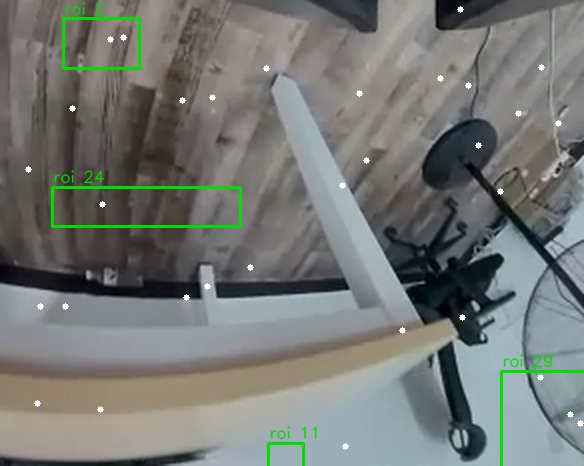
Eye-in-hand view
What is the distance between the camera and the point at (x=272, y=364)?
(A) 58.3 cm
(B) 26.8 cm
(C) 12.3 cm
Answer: (B)
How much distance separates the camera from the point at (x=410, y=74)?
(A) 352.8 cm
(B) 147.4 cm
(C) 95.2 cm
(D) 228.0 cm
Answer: (C)
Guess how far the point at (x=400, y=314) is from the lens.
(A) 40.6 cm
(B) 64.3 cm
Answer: (A)
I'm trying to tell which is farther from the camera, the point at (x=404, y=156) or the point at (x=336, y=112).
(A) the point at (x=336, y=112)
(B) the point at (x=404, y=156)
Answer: (B)
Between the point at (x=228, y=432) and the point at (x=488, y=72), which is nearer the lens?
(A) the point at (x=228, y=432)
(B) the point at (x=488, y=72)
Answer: (A)
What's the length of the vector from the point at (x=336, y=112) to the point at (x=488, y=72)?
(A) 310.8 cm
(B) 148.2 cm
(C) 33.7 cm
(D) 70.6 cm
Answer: (D)
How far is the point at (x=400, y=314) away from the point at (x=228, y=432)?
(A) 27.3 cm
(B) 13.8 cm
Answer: (A)
